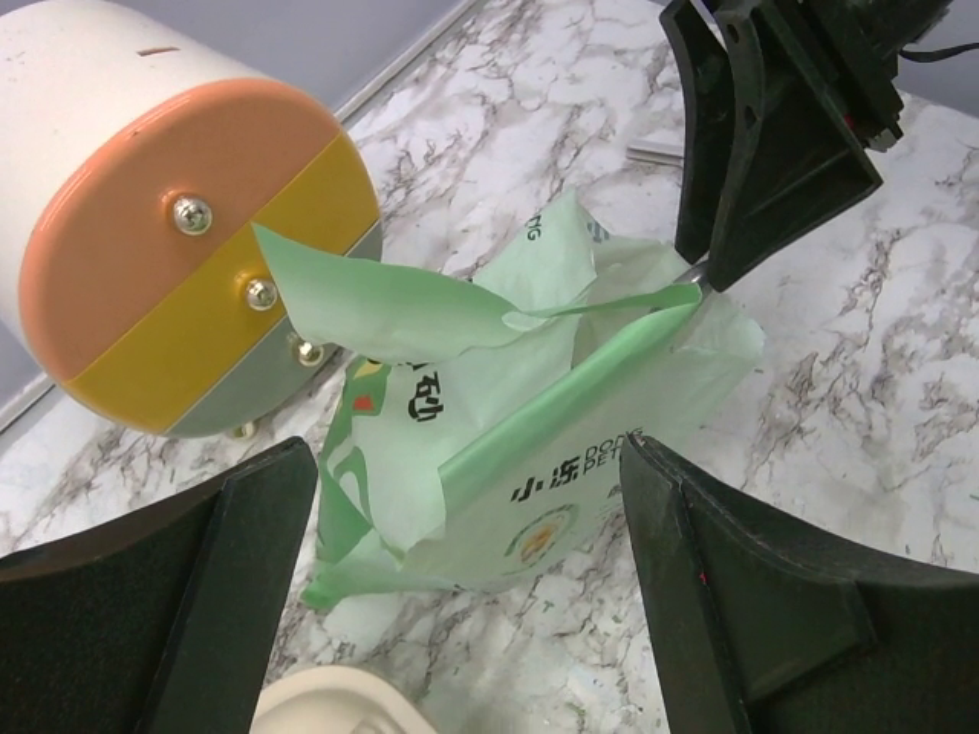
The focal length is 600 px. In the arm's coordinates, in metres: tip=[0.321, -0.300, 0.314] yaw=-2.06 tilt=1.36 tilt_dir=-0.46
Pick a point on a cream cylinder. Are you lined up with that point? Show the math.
Cream cylinder: at (86, 64)
Where the gripper would land if lowered straight down: (537, 602)
Gap right in the image: about -0.214 m
Gap up in the image: about 0.241 m
Image right, in the arm's axes = (cos(yaw), sin(yaw)) = (cos(-2.06), sin(-2.06)) = (-0.470, -0.883)
Image up, in the arm's axes = (-sin(yaw), cos(yaw)) = (0.883, -0.470)
Move = gap right * image right + gap up * image up = -0.214 * (-0.470, -0.883) + 0.241 * (0.883, -0.470) = (0.313, 0.076) m
New position = tip + move = (0.321, -0.300) + (0.313, 0.076) = (0.634, -0.224) m
Length of the move = sqrt(0.313^2 + 0.076^2) = 0.322 m
Lined up (within 0.02 m)? 0.322 >= 0.02, so no
